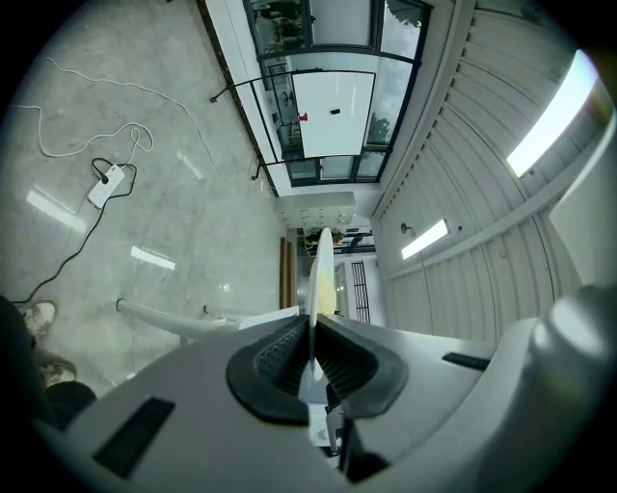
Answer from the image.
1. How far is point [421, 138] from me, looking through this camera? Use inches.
roughly 68.7 inches
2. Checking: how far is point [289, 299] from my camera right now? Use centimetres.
roughly 326.8 centimetres
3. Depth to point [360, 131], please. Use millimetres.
roughly 1621 millimetres
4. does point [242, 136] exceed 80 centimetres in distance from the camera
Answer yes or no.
yes
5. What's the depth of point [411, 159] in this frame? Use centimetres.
roughly 218.0 centimetres
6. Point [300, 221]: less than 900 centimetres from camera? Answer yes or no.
yes
